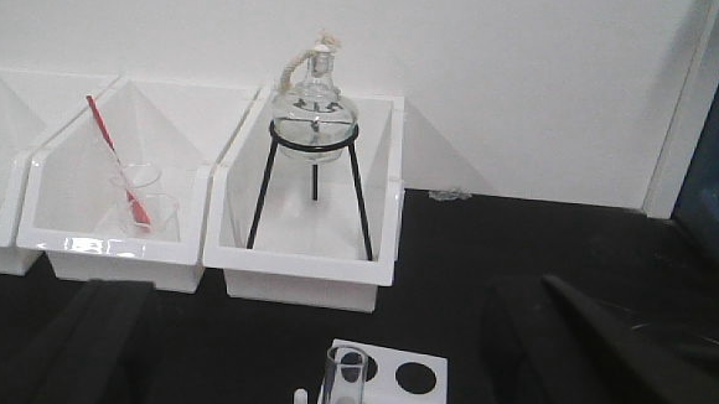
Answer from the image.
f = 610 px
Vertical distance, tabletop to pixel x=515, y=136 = 7.6 centimetres
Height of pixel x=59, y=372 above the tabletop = 31.3 centimetres
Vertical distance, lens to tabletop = 38.2 centimetres
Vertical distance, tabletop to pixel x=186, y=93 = 10.2 centimetres
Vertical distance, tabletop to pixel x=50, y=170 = 9.8 centimetres
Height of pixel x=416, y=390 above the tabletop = 8.9 centimetres
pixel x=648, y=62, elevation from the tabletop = 17.0 centimetres
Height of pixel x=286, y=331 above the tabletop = 0.0 centimetres
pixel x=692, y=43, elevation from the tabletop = 19.2 centimetres
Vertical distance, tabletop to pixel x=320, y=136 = 13.6 centimetres
